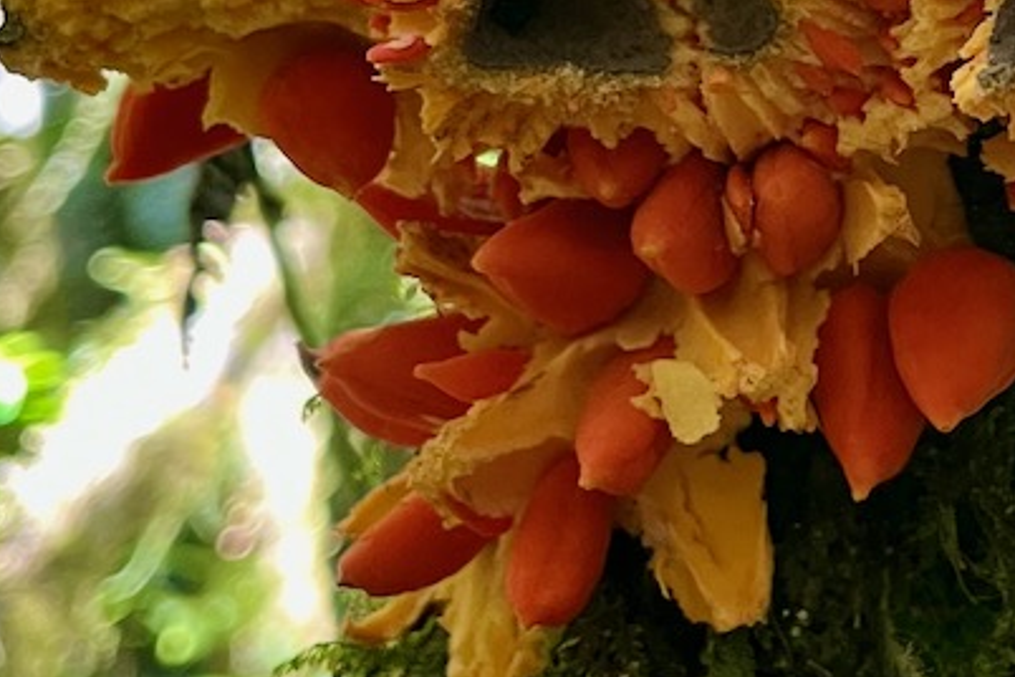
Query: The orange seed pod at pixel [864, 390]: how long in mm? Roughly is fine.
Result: 15 millimeters
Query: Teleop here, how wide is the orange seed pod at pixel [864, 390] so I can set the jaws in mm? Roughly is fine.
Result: 6 millimeters
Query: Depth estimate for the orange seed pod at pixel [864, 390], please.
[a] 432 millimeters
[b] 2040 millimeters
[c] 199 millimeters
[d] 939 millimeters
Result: c
